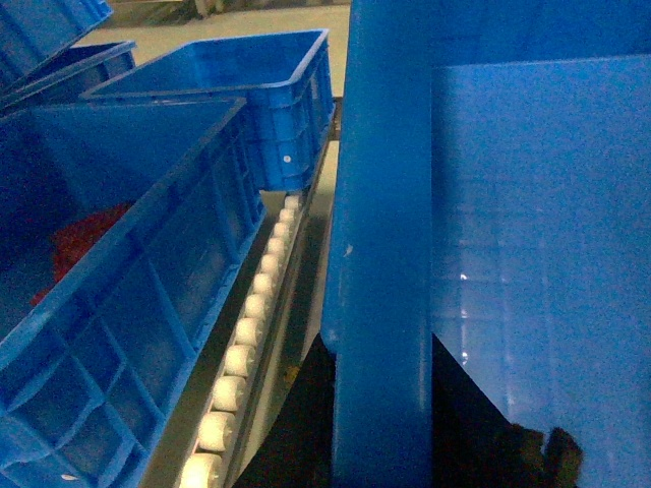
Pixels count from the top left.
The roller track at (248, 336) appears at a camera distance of 42.1 cm.
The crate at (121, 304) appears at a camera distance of 28.5 cm.
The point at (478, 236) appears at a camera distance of 23.7 cm.
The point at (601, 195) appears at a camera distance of 23.9 cm.
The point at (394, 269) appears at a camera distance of 7.4 cm.
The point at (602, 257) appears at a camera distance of 22.8 cm.
